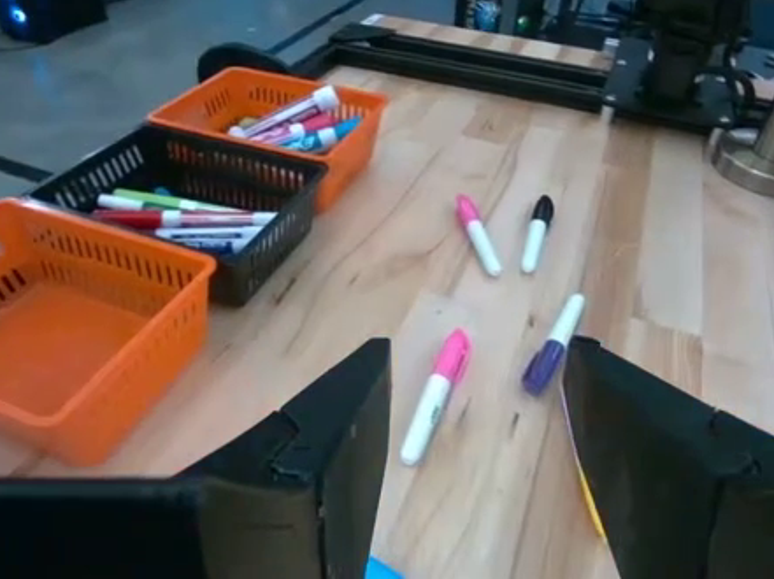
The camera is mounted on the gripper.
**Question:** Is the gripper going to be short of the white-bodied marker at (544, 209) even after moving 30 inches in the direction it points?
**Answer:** no

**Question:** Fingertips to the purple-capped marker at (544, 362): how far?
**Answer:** 8.4 inches

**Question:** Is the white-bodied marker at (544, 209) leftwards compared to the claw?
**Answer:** no

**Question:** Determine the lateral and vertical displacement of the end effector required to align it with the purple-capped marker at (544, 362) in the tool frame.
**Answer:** 2.1 inches to the right and 4.0 inches down

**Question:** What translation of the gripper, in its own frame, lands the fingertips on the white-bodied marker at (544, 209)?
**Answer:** 2.9 inches to the right, 1.9 inches down and 12.6 inches forward

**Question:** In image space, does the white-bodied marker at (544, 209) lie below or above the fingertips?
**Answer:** above

